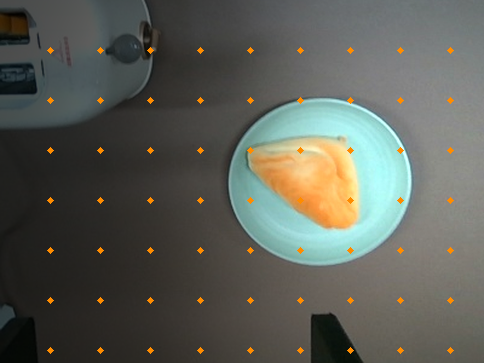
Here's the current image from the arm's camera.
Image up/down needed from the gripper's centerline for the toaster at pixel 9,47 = up
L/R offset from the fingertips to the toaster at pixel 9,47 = 155 mm to the left
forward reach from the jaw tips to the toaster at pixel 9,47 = 244 mm
